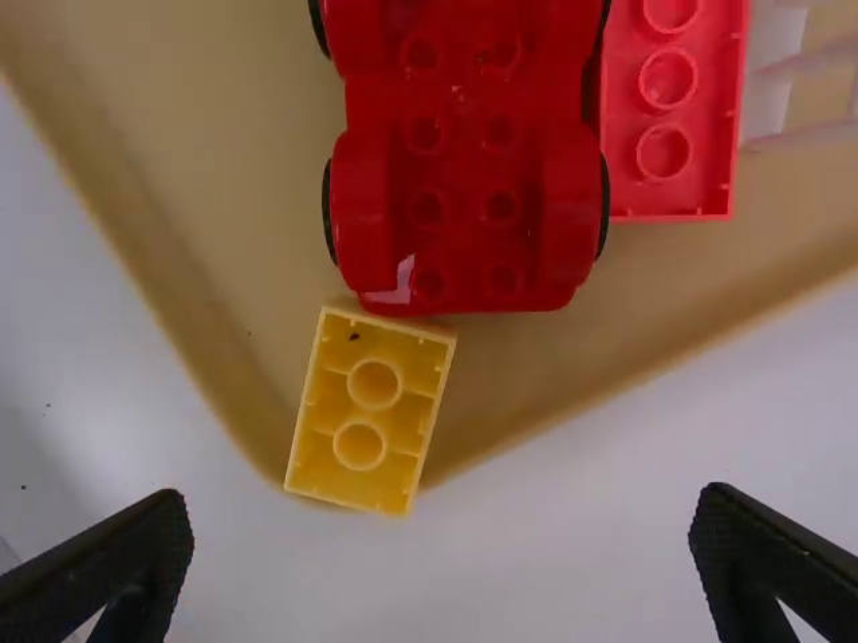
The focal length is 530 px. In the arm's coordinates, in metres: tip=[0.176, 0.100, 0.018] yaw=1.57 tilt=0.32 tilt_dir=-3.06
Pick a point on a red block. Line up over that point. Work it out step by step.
Red block: pixel (668, 121)
Where the gripper would land: (448, 421)
Offset right in the picture ≈ 0.050 m
Offset up in the picture ≈ 0.076 m
Picture right, in the arm's axes = (cos(yaw), sin(yaw)) = (cos(1.57), sin(1.57)) = (0.001, 1.000)
Picture up, in the arm's axes = (-sin(yaw), cos(yaw)) = (-1.000, 0.001)
Move = offset right · picture right + offset up · picture up = 0.050 · (0.001, 1.000) + 0.076 · (-1.000, 0.001) = (-0.076, 0.050) m
New position = tip + move = (0.176, 0.100) + (-0.076, 0.050) = (0.100, 0.150) m
Length of the move = √((-0.076)² + 0.050²) = 0.091 m
Already lined up (within 0.02 m)? 0.091 ≥ 0.02, so no
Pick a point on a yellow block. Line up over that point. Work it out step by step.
Yellow block: pixel (362, 411)
Where the gripper would land: (448, 421)
Offset right in the picture ≈ -0.020 m
Offset up in the picture ≈ 0.008 m
Picture right, in the arm's axes = (cos(yaw), sin(yaw)) = (cos(1.57), sin(1.57)) = (0.001, 1.000)
Picture up, in the arm's axes = (-sin(yaw), cos(yaw)) = (-1.000, 0.001)
Move = offset right · picture right + offset up · picture up = -0.020 · (0.001, 1.000) + 0.008 · (-1.000, 0.001) = (-0.008, -0.020) m
New position = tip + move = (0.176, 0.100) + (-0.008, -0.020) = (0.168, 0.080) m
Length of the move = √((-0.008)² + (-0.020)²) = 0.022 m
Already lined up (within 0.02 m)? 0.022 ≥ 0.02, so no
